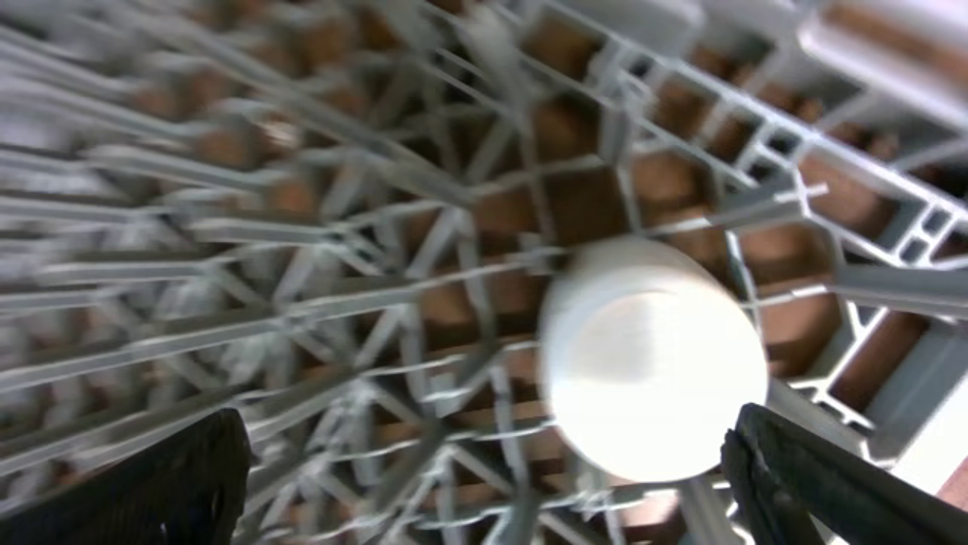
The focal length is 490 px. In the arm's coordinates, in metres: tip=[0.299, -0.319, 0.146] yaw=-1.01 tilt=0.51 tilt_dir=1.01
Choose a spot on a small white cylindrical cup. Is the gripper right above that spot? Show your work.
Small white cylindrical cup: pixel (651, 361)
Going straight down, the gripper lands at: (549, 352)
Offset right in the picture ≈ 0.036 m
Offset up in the picture ≈ 0.010 m
Picture right, in the arm's axes = (cos(yaw), sin(yaw)) = (cos(-1.01), sin(-1.01)) = (0.532, -0.847)
Picture up, in the arm's axes = (-sin(yaw), cos(yaw)) = (0.847, 0.532)
Move = offset right · picture right + offset up · picture up = 0.036 · (0.532, -0.847) + 0.010 · (0.847, 0.532) = (0.028, -0.025) m
New position = tip + move = (0.299, -0.319) + (0.028, -0.025) = (0.327, -0.344) m
Distance to move = √(0.028² + (-0.025)²) = 0.038 m
Lined up (within 0.02 m)? 0.038 ≥ 0.02, so no
